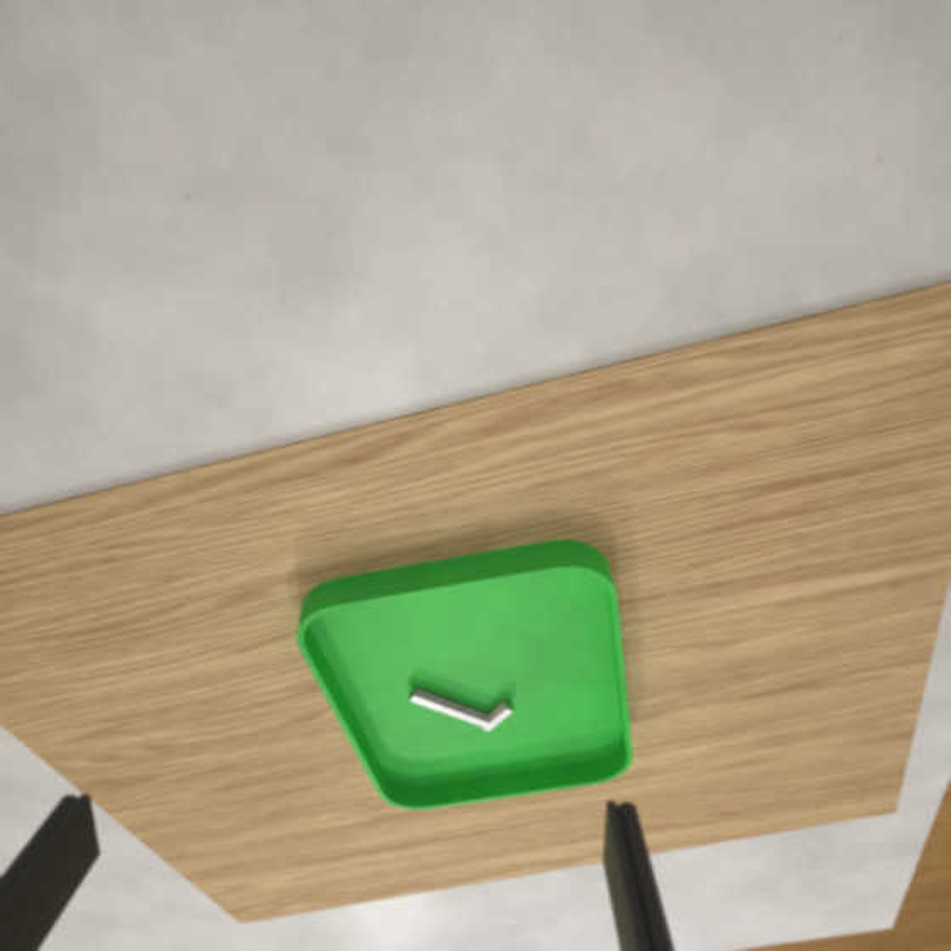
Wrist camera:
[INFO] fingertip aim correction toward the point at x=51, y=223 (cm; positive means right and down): -10.3, -9.9
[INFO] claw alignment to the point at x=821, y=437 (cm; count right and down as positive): +14.8, -2.5
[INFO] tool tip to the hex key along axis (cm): 21.1
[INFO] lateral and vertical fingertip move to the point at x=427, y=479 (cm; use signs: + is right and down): +0.0, -0.9
